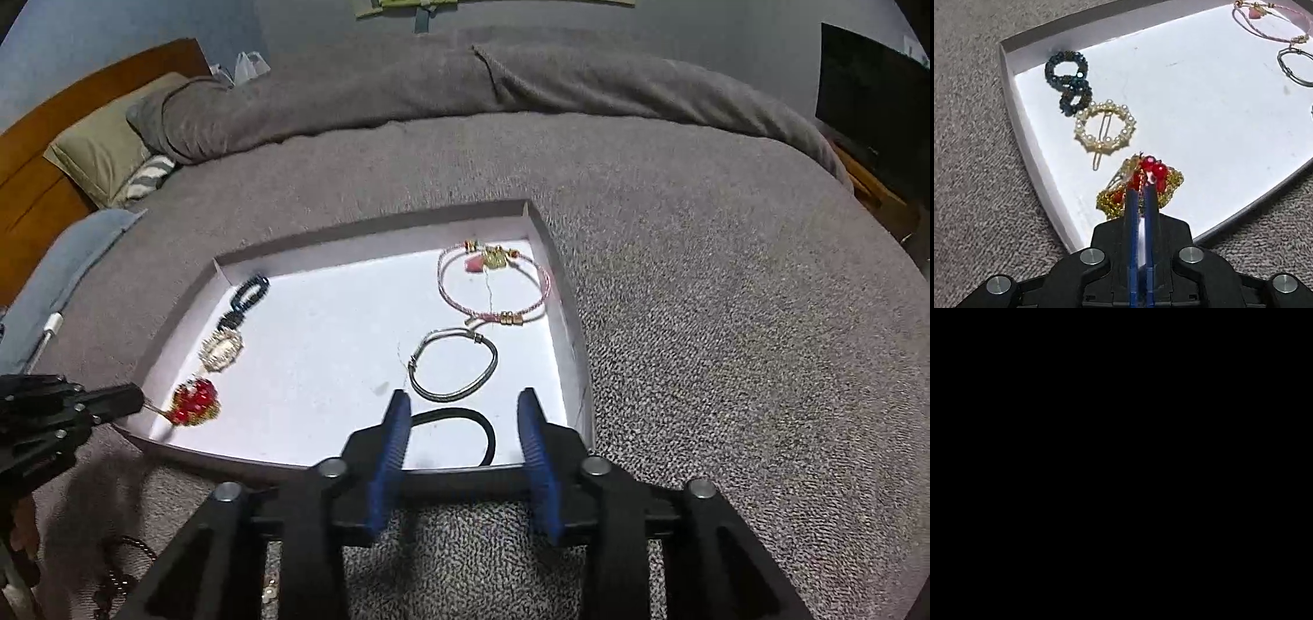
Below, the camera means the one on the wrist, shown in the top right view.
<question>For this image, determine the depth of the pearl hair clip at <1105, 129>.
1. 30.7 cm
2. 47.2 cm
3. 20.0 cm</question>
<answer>3</answer>
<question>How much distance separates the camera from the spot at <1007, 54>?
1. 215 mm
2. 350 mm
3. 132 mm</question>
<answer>1</answer>
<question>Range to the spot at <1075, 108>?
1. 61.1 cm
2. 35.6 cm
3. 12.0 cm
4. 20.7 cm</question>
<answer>4</answer>
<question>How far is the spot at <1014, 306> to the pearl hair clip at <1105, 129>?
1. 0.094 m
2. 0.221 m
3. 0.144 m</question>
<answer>3</answer>
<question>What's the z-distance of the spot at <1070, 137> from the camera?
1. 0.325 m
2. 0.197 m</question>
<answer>2</answer>
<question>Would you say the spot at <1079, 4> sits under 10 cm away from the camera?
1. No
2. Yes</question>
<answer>1</answer>
